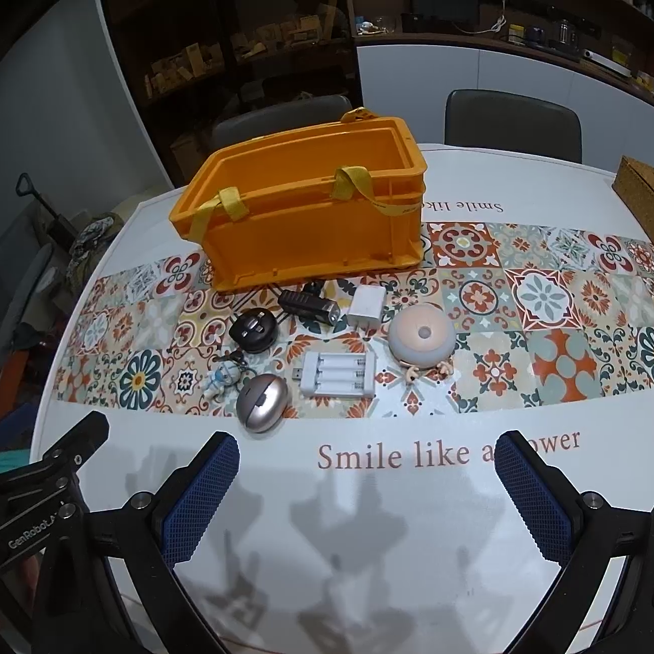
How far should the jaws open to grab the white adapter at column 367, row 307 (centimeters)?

Probably around 3.6 cm.

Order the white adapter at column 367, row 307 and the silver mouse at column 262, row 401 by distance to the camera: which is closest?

The closer one is the silver mouse.

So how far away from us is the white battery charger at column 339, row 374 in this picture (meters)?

I'd say 0.324 m.

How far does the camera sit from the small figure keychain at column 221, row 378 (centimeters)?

Close to 31.5 cm.

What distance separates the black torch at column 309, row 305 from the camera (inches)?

Estimated at 13.6 in.

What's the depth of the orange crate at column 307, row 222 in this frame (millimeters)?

The orange crate at column 307, row 222 sits about 320 mm away.

